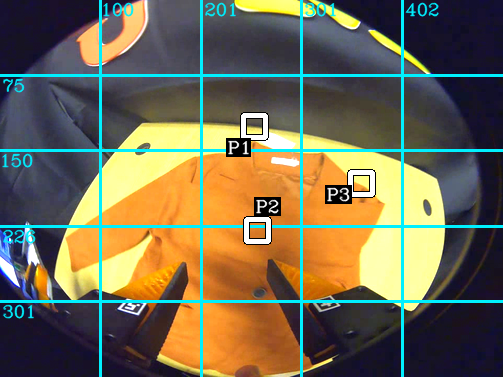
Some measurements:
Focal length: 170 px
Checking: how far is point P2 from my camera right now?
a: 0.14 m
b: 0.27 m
b
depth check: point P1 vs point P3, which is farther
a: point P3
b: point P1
b
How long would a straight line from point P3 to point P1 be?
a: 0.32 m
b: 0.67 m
a
